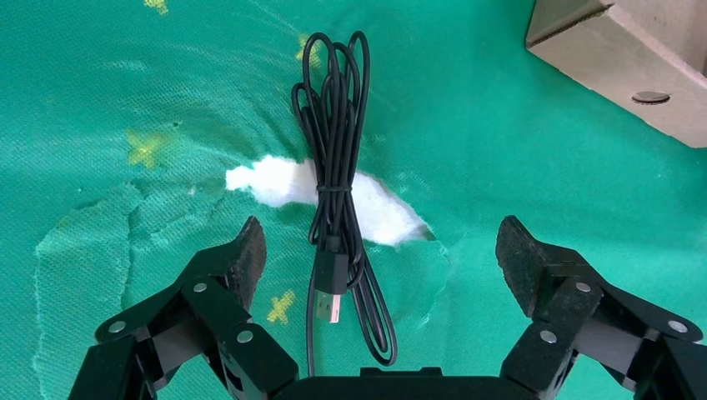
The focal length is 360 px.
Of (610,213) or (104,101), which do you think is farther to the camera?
(610,213)

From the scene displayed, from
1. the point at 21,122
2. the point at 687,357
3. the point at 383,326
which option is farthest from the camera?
the point at 383,326

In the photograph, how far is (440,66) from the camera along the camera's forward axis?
191 millimetres

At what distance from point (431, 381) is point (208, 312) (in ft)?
0.180

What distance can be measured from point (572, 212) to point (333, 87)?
0.539 feet

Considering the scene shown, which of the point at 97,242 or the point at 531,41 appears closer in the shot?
the point at 97,242

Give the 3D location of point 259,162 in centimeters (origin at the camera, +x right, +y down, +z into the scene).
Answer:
(-4.2, -1.8, 15.7)

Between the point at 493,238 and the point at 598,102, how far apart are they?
12.2cm

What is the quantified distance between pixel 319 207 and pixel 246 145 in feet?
0.135

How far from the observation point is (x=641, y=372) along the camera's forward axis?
0.092m

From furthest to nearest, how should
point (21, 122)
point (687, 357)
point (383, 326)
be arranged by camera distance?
1. point (383, 326)
2. point (21, 122)
3. point (687, 357)

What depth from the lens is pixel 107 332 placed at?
86mm

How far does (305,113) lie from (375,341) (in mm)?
108

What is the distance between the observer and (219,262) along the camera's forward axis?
0.111m

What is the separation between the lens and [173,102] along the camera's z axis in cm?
14.7

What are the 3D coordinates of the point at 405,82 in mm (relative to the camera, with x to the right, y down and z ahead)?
(25, -61, 183)

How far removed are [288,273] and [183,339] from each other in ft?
0.220

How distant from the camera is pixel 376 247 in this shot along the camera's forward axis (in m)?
0.177

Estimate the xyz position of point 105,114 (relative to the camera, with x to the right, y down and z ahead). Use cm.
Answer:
(-9.6, -3.4, 13.8)

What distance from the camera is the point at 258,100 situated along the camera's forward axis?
0.158 m

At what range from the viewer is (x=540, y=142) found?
21.4 centimetres

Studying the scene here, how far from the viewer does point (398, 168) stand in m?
0.182
